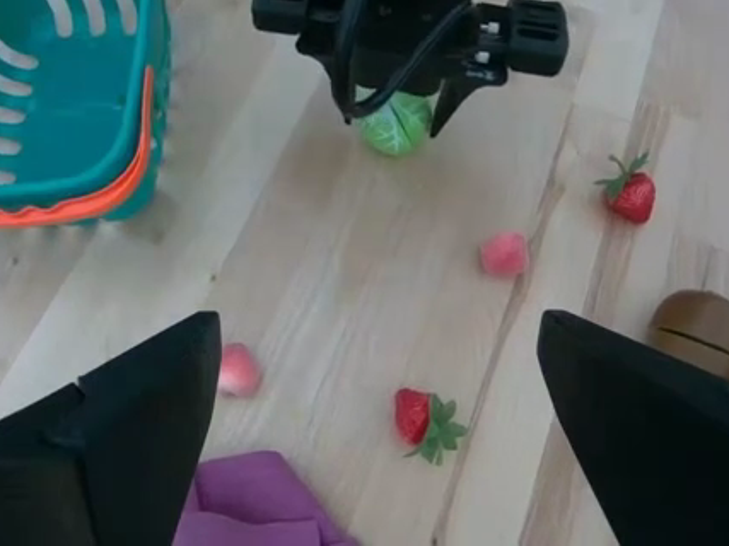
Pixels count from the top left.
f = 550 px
False or true: from the camera, it is false that the small red fruit @ (629, 188) is left of the green ball?

True

Moving the small red fruit @ (629, 188) which way, left or right, would make it more off-centre in the picture?

Right

If the basket @ (11, 120) were dragged vertically to the bottom of the photo, would the bottom-left quarter contain it?

Yes

Where, left or right, would the basket @ (11, 120) be in a left-right mirrored copy of the picture?

Right

